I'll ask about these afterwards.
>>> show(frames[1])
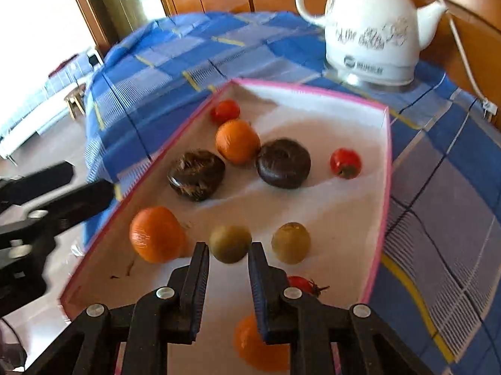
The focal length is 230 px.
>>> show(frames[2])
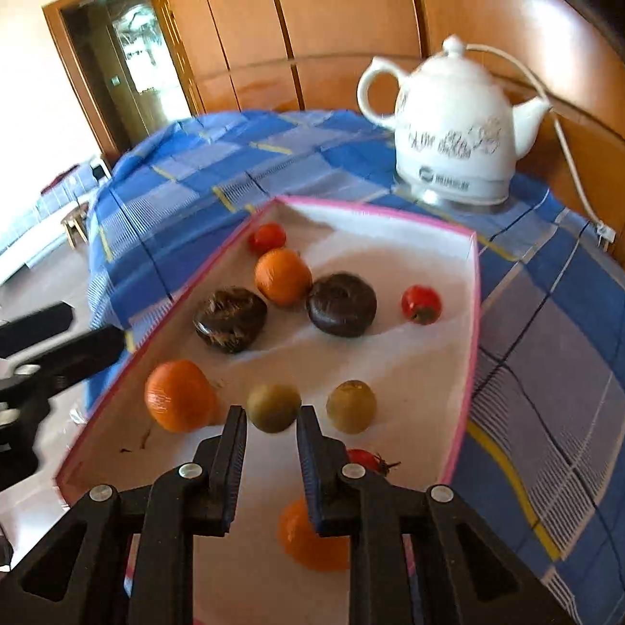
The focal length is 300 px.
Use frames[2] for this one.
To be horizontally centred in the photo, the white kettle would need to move left.
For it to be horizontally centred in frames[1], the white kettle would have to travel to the left.
